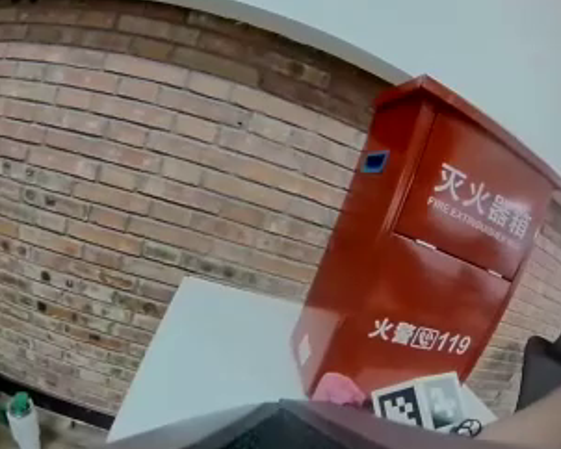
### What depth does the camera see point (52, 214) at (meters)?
0.690 meters.

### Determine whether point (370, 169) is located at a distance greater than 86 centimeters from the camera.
Nope.

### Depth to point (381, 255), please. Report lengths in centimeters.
38.6 centimeters.

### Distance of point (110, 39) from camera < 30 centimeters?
Nope.

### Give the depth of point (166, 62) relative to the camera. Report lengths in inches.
26.5 inches.

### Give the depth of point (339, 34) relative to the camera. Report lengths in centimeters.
58.8 centimeters.

